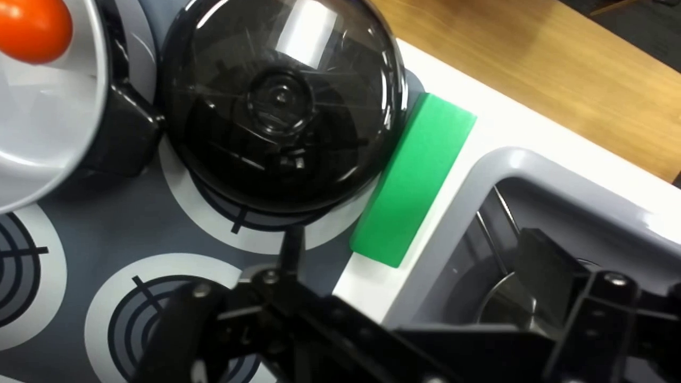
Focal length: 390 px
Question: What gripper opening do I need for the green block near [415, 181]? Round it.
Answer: 3 cm

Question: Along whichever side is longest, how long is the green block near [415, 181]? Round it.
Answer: 9 cm

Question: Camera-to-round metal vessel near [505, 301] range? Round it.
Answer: 31 cm

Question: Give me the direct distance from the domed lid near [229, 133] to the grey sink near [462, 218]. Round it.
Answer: 13 cm

